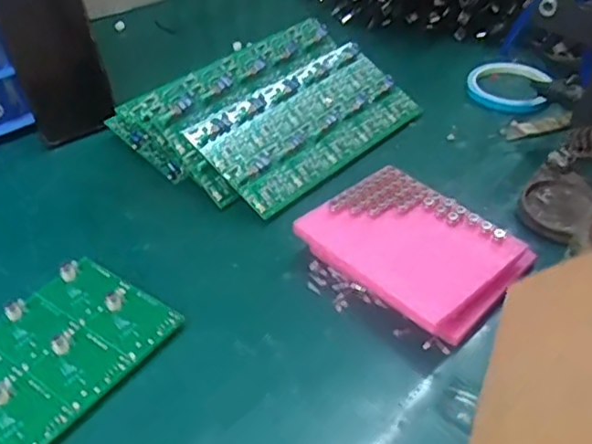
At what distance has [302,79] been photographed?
0.598 meters

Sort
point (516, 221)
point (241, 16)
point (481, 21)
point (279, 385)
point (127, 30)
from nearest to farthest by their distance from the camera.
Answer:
point (279, 385), point (516, 221), point (481, 21), point (127, 30), point (241, 16)

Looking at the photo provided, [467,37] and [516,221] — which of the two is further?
[467,37]

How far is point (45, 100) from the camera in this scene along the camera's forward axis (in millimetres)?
576

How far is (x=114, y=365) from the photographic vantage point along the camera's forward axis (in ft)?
1.339

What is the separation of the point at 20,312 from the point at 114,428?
121mm

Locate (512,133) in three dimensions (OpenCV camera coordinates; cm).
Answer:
(21.0, -8.5, 59.0)

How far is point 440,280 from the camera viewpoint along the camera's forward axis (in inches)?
16.85

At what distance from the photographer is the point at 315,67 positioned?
61.0 centimetres

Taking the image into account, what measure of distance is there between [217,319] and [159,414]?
0.081m

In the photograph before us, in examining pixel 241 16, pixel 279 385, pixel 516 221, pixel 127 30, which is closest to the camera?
pixel 279 385

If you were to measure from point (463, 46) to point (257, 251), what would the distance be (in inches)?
15.45

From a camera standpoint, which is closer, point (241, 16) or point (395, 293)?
point (395, 293)

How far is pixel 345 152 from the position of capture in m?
0.563

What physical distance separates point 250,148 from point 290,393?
8.95 inches

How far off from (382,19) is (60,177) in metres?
0.406

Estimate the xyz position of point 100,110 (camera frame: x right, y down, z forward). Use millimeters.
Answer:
(-185, -106, 596)

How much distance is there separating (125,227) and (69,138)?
0.444 ft

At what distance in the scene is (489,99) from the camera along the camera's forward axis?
63.5cm

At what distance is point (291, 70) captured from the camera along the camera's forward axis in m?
0.603

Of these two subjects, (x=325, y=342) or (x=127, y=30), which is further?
(x=127, y=30)

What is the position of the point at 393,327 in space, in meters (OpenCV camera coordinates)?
(0.068, 0.074, 0.433)

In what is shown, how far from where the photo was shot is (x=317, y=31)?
2.065ft
